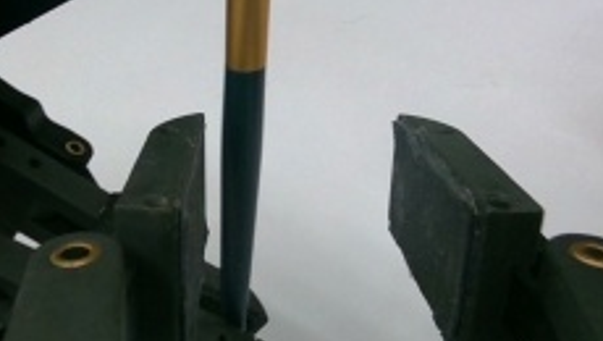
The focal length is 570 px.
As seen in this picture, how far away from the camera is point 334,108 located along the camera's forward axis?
12.32 inches

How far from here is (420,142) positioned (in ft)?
0.37

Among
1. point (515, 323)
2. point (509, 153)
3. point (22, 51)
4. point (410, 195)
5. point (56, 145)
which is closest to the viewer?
point (515, 323)

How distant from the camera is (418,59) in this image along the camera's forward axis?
0.33m

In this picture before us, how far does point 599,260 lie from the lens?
8.8 cm

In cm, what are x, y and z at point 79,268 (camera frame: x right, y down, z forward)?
(-3.0, 1.3, 7.7)

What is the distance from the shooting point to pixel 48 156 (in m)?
0.14

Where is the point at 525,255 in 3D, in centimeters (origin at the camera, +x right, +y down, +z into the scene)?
(3.4, 1.3, 9.3)

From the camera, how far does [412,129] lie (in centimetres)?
11.7

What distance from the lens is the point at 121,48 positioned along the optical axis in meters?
0.41

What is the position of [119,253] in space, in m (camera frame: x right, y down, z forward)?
(-0.027, 0.012, 0.082)

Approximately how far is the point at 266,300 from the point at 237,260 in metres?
0.11

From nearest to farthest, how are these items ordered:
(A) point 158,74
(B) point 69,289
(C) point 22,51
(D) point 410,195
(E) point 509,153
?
(B) point 69,289, (D) point 410,195, (E) point 509,153, (A) point 158,74, (C) point 22,51

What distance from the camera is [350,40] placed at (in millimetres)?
361

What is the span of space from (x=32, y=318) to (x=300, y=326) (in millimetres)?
160

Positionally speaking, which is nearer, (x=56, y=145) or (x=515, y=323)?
(x=515, y=323)

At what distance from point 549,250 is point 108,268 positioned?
0.06 metres

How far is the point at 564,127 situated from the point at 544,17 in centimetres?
10.0

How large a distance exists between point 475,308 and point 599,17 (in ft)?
0.96

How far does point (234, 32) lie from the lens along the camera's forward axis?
94 millimetres

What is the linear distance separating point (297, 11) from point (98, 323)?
359mm

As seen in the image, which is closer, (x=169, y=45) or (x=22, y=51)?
(x=169, y=45)

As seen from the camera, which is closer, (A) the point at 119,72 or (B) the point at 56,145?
(B) the point at 56,145
